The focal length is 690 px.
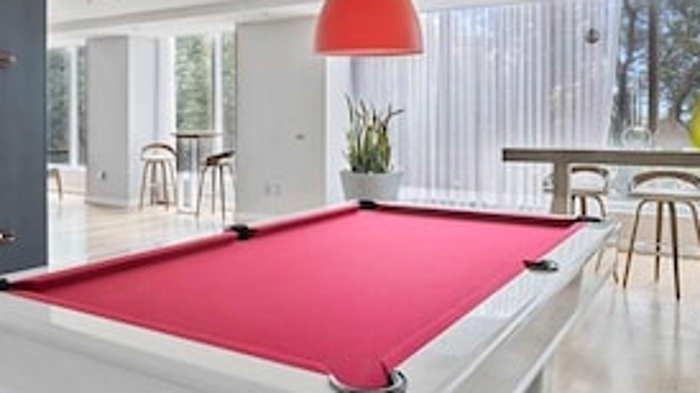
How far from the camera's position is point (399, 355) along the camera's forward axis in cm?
137

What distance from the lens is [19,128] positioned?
11.7 ft

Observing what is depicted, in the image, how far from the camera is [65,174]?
1036 centimetres

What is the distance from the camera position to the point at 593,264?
3238 millimetres

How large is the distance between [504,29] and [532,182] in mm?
1541

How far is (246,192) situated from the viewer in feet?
26.9

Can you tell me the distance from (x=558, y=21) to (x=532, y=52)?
1.19ft

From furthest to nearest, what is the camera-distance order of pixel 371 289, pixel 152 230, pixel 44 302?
pixel 152 230 > pixel 371 289 > pixel 44 302

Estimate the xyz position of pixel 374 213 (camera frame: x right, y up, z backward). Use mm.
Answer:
(107, -74, -3511)

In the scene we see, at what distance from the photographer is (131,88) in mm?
9088

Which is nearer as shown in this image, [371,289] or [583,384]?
[371,289]

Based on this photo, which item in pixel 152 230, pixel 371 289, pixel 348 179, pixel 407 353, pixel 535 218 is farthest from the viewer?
pixel 152 230

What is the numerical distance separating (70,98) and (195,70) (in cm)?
224

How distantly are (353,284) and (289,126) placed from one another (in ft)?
19.5

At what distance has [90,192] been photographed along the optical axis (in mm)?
9550

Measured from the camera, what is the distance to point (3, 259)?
140 inches

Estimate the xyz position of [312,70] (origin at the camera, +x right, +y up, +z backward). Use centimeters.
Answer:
(-43, 141, -757)

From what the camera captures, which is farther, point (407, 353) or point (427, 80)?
point (427, 80)

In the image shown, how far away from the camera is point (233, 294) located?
182cm

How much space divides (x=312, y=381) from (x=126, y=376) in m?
0.40

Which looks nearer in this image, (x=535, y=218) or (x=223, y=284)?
(x=223, y=284)

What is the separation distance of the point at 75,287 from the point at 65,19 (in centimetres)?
757

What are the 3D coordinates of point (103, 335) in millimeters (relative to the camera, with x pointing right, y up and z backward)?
(-503, -279, -1392)
